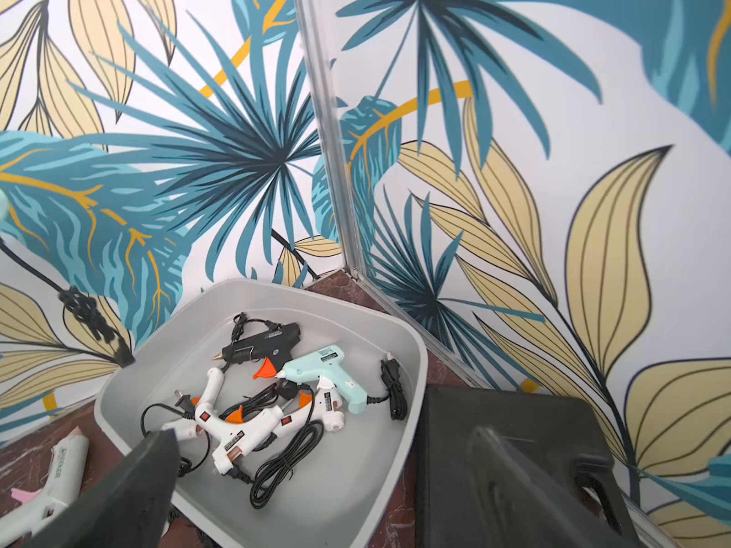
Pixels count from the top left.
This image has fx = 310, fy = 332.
Operator: Compute the lateral displacement of the mint glue gun near 320,364 from the center of the fingertips.
Robot: left 3 millimeters
Operator: How far into the scene is the mint glue gun near 320,364, counting from the camera?
Robot: 485 millimeters
